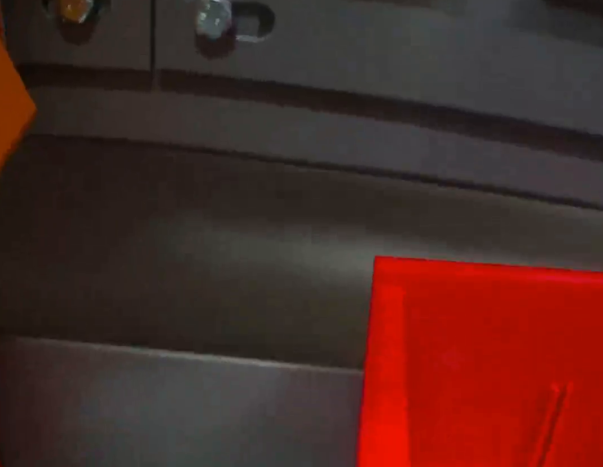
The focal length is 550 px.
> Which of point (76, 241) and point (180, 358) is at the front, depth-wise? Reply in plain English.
Point (180, 358) sits closer.
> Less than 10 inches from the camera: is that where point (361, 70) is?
Yep
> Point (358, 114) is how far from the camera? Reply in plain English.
About 6.0 inches.
